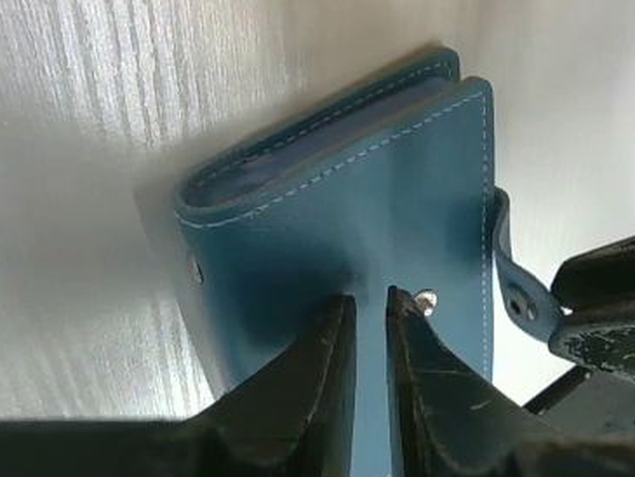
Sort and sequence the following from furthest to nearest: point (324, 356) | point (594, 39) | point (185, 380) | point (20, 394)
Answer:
point (594, 39) > point (185, 380) > point (20, 394) > point (324, 356)

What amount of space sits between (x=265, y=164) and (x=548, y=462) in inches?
4.15

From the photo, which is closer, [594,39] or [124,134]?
[124,134]

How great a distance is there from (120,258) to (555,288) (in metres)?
0.10

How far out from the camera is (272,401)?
0.287 feet

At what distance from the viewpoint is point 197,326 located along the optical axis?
0.15 metres

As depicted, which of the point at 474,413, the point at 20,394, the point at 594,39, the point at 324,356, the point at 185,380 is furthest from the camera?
the point at 594,39

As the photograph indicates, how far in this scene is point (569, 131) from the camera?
0.20 meters

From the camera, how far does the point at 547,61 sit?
0.602 ft

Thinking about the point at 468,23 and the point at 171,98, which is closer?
the point at 171,98

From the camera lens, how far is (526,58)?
0.581ft

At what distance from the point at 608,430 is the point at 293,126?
26.3cm

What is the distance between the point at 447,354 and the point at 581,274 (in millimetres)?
60

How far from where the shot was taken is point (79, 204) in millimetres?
118

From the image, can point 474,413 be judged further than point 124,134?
No

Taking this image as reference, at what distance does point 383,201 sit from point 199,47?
49 mm

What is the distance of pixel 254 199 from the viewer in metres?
0.12

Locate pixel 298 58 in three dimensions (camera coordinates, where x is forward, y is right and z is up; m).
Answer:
(0.133, -0.004, 0.035)

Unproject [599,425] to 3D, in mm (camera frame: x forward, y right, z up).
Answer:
(314, 133, -88)

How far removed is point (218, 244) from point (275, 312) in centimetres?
2.2

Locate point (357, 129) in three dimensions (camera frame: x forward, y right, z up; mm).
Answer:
(138, 8, 22)

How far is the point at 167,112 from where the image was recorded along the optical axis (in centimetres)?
12.1

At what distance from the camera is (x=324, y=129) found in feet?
0.46
